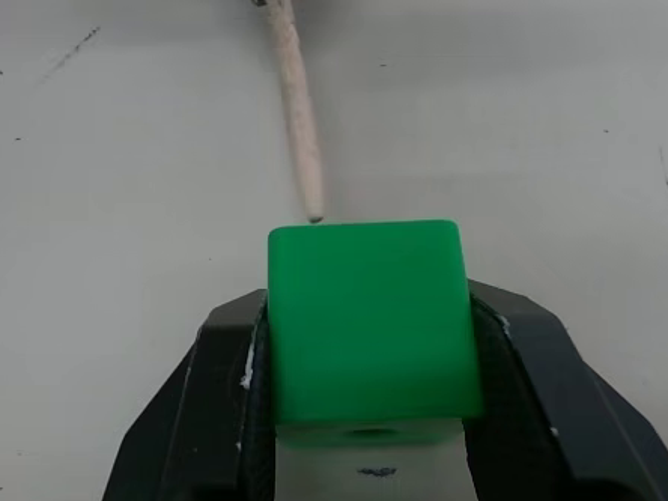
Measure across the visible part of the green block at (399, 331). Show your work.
True size ~ 2.6 cm
Edges: (271, 339), (471, 327)
Size in pixels = sqrt((471 - 271)**2 + (339 - 327)**2) = 200 px
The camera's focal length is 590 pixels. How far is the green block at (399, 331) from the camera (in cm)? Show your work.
Depth = focal length * true size / size in pixels = 590 * 2.6 / 200 = 7.7 cm
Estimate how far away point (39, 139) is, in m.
0.122
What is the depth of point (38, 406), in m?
0.097
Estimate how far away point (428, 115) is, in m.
0.119
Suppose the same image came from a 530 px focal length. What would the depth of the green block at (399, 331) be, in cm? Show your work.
Depth = focal length * true size / size in pixels = 530 * 2.6 / 200 = 6.9 cm
